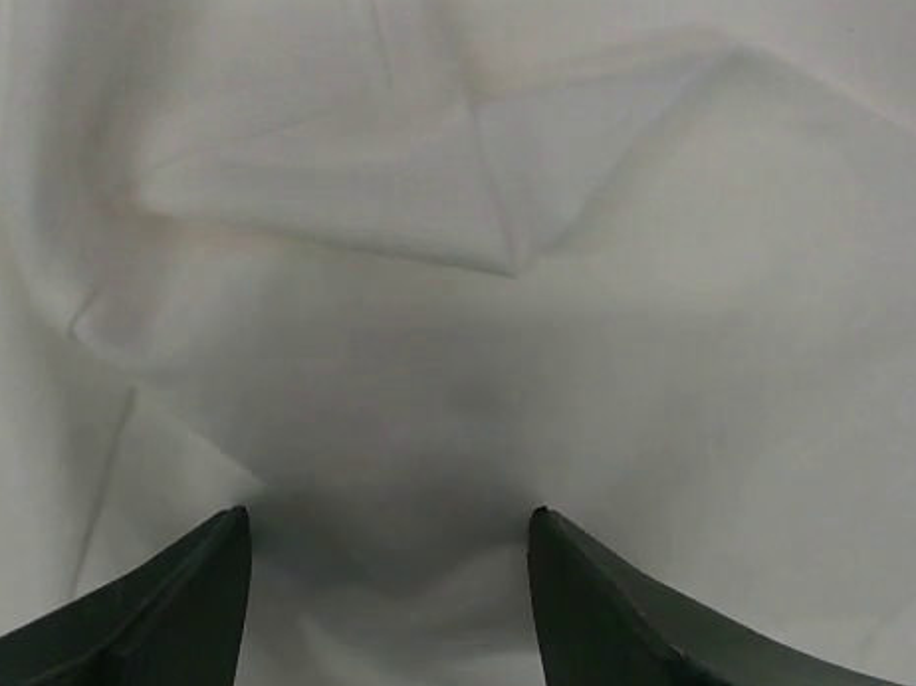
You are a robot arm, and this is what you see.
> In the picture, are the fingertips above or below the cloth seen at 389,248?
below
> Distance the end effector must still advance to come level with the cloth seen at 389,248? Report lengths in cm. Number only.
3.3
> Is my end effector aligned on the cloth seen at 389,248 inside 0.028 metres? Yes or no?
no
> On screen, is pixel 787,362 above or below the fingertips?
above
